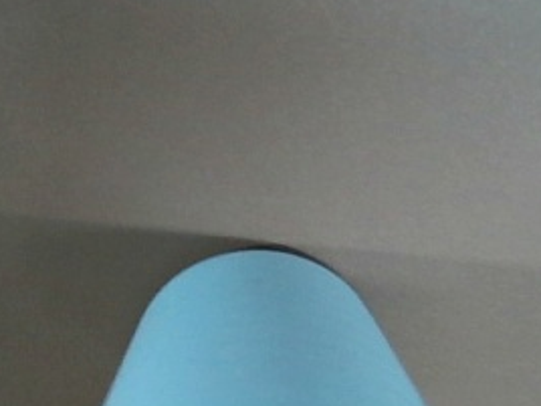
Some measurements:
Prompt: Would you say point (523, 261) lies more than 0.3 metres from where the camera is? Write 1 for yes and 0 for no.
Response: 0

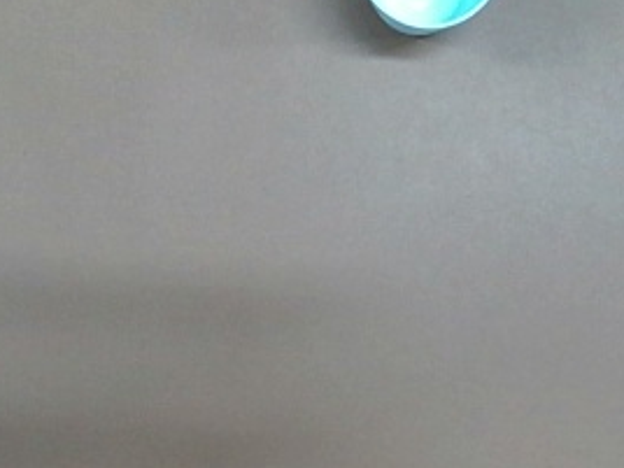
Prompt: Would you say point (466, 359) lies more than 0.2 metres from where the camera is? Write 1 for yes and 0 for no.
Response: 1

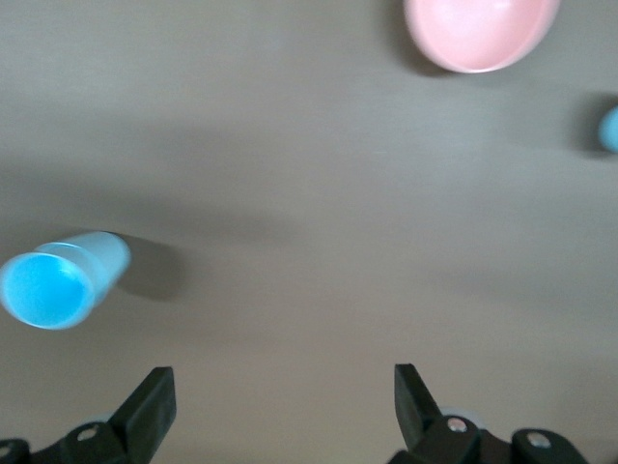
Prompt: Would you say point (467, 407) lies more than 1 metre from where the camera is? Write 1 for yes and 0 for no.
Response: 0

